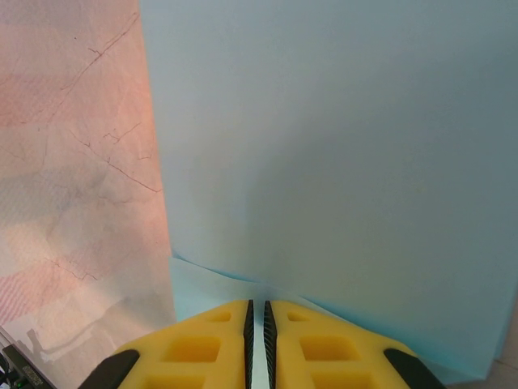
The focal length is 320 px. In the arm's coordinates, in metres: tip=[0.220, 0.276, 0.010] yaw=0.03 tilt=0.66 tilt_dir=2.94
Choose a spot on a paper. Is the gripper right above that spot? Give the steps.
Paper: at (337, 137)
Where the gripper would land: (265, 311)
Error right in the image ≈ 0.020 m
Error up in the image ≈ 0.052 m
Image right, in the arm's axes = (cos(yaw), sin(yaw)) = (cos(0.03), sin(0.03)) = (1.000, 0.030)
Image up, in the arm's axes = (-sin(yaw), cos(yaw)) = (-0.030, 1.000)
Move = error right * image right + error up * image up = 0.020 * (1.000, 0.030) + 0.052 * (-0.030, 1.000) = (0.018, 0.053) m
Target = tip + move = (0.220, 0.276) + (0.018, 0.053) = (0.238, 0.329) m
Distance to move = sqrt(0.018^2 + 0.053^2) = 0.056 m
Lined up (within 0.02 m)? 0.056 >= 0.02, so no
